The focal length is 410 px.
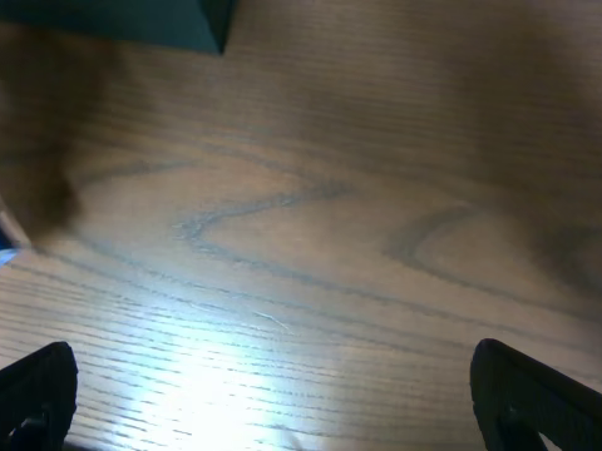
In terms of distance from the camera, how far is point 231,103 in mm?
268

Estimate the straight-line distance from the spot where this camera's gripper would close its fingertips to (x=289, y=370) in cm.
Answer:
17.7

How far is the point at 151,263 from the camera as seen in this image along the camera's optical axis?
26.3cm

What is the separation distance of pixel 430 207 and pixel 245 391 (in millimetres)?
168

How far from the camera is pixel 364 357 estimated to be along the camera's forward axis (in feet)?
0.861

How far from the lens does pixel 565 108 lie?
27.1 centimetres

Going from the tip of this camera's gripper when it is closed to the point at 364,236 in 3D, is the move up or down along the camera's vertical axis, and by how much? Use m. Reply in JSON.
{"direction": "up", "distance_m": 0.028}

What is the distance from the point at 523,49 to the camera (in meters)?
0.272

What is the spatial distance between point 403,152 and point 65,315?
0.814ft

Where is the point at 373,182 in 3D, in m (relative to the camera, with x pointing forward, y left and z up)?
(0.267, -0.046, 0.028)

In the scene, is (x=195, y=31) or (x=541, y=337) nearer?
(x=195, y=31)

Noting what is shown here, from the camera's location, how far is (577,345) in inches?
10.42

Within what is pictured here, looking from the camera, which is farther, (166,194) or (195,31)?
(166,194)

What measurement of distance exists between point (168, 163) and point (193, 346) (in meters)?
0.122

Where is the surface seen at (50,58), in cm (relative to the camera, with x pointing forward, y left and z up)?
(26.7, 17.4, 11.7)

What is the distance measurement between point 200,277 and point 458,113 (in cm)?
19.9

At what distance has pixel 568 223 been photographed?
268 millimetres

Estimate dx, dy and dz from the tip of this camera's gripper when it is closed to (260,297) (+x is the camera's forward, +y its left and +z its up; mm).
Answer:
(168, 19, -12)

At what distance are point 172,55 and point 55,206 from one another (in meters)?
0.130

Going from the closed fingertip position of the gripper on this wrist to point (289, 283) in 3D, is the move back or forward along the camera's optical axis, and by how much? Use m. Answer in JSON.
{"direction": "forward", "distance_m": 0.169}

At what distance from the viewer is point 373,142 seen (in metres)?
0.268

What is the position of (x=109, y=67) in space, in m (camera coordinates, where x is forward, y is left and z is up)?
(0.268, 0.131, 0.109)

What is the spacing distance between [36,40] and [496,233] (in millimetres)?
335

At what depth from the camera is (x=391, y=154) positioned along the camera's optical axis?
268mm
